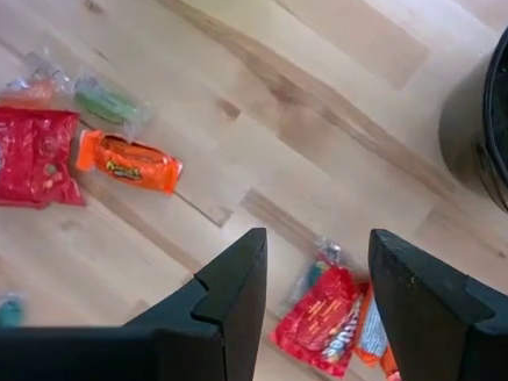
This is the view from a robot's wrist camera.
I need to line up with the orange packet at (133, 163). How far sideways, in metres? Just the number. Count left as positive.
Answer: +0.135
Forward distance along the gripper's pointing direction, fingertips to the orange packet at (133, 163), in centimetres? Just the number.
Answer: 18.6
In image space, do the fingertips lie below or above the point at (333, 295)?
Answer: above
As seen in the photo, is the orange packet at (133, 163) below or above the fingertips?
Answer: above
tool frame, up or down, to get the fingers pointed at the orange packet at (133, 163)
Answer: down
